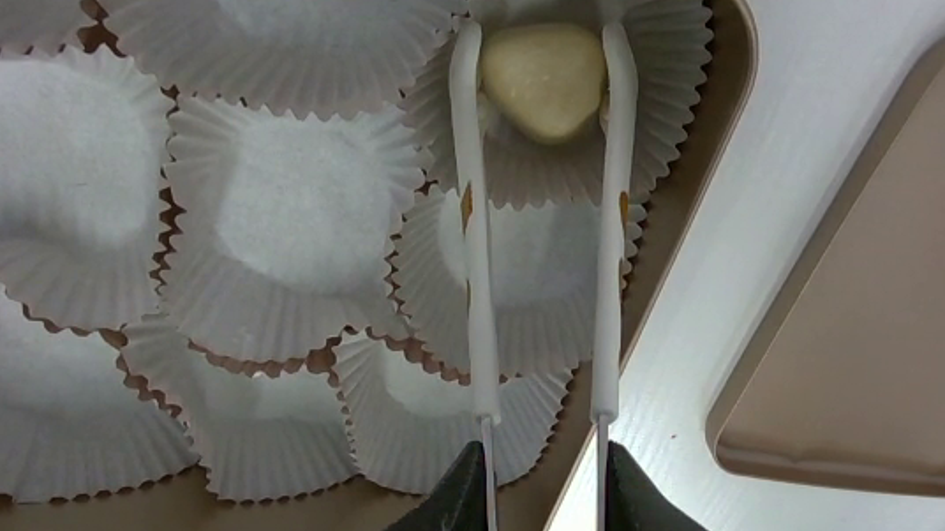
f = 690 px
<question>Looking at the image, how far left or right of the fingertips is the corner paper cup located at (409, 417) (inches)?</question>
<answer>Left: 1.9 in.</answer>
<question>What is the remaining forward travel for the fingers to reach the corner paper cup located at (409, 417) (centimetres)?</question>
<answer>6.2 cm.</answer>
